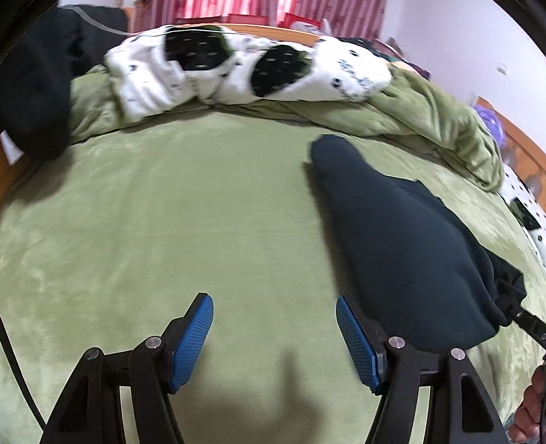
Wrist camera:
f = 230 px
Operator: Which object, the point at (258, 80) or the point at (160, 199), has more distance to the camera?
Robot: point at (258, 80)
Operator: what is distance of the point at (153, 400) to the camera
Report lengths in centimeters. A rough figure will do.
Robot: 4
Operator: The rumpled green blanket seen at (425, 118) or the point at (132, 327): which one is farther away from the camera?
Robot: rumpled green blanket seen at (425, 118)
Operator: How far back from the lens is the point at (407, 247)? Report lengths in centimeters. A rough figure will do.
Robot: 18
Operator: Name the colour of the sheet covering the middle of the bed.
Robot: Pale green
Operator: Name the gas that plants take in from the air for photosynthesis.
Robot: Carbon dioxide
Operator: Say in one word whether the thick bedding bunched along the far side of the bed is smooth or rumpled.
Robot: Rumpled
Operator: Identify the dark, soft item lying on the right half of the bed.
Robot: It is a dark piece of cloth, possibly a garment.
